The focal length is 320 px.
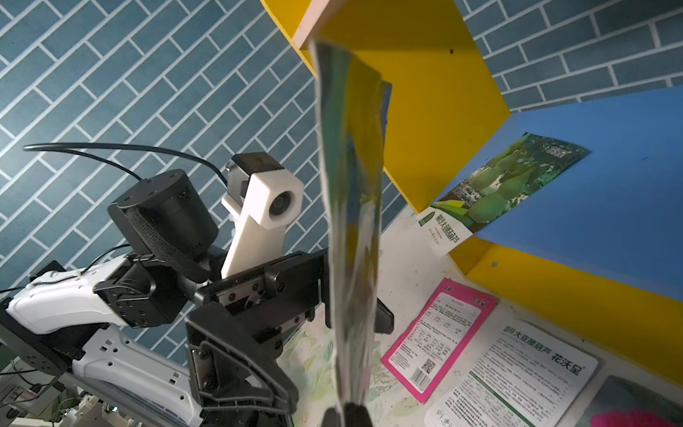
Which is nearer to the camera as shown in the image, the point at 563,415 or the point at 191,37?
the point at 563,415

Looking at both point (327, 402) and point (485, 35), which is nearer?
point (327, 402)

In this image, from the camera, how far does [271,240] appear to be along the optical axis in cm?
23.4

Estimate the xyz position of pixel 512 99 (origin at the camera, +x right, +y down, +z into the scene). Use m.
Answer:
(0.359, -0.220, 0.689)

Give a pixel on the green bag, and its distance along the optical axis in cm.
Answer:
(505,179), 37.7 cm

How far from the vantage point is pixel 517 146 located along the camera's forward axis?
1.340 ft

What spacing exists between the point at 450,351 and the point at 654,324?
217mm

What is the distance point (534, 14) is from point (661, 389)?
1.713 feet

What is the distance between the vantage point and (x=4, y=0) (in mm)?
581

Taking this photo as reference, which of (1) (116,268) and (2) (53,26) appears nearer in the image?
(1) (116,268)

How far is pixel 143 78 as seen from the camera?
26.36 inches

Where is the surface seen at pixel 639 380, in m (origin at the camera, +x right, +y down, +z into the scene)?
(0.274, 0.143, 0.284)

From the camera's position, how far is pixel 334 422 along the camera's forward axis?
81mm

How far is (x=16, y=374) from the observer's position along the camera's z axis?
29.40 inches

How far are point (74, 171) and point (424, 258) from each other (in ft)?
2.373

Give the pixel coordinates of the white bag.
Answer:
[352,238]

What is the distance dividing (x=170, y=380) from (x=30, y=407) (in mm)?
631

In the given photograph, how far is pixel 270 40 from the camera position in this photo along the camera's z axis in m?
0.747

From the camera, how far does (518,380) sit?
0.350 metres
